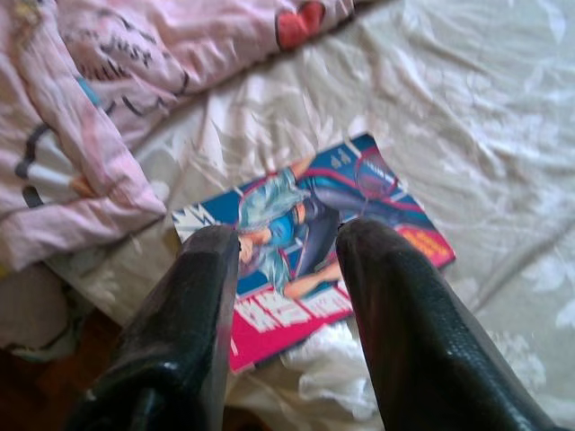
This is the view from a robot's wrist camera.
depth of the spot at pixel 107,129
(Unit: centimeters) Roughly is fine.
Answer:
32 cm
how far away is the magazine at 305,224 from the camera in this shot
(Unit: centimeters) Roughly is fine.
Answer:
33 cm
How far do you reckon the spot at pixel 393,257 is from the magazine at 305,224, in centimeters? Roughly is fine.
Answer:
25 cm
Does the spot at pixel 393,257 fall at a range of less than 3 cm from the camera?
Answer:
no
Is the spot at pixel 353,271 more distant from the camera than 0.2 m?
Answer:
no
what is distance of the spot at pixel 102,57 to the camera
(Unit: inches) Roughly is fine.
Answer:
13 in
